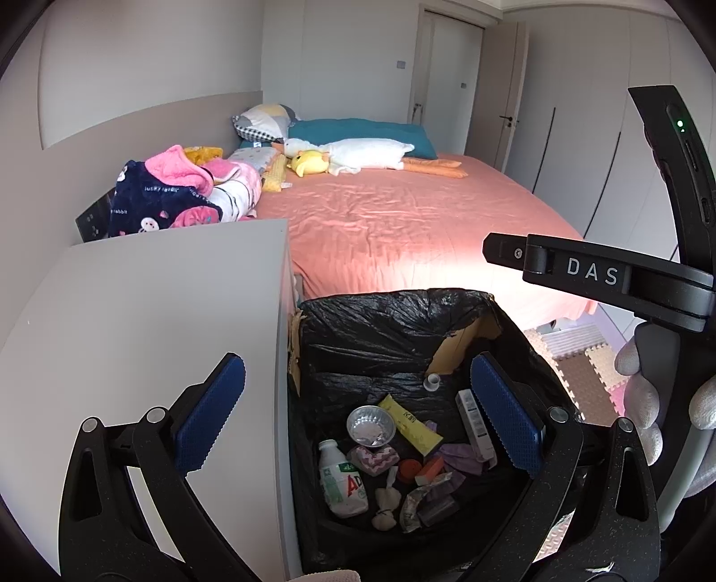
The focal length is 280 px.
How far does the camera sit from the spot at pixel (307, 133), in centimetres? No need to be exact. It's 159 cm away.
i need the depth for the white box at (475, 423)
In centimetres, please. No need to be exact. About 42 cm.
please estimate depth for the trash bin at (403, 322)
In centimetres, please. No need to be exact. Roughly 42 cm from the viewpoint.
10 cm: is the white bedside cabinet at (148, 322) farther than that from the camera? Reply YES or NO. YES
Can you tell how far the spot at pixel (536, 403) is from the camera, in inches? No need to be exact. 3 in from the camera.
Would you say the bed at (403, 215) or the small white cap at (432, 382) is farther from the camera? The bed is the farther one.
